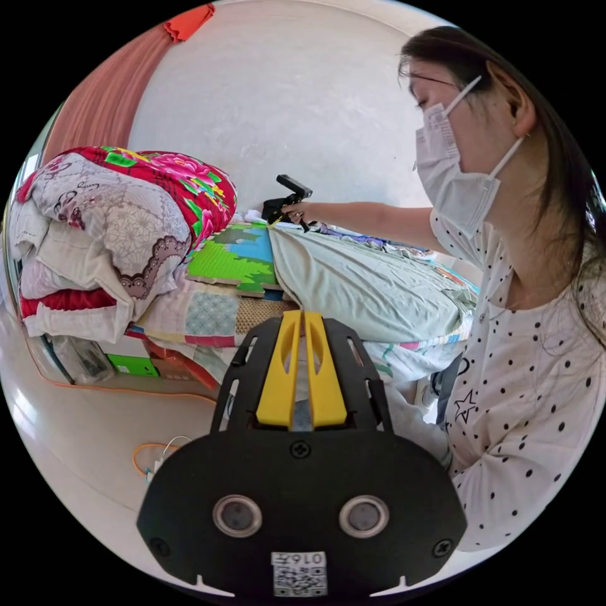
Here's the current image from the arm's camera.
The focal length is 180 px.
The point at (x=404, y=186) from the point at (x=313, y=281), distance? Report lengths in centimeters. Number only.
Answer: 172.4
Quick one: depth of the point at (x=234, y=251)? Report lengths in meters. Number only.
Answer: 0.470
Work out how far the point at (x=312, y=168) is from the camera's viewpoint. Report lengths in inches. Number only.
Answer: 45.3
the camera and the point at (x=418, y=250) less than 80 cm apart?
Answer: no
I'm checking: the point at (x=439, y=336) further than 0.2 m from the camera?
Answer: yes
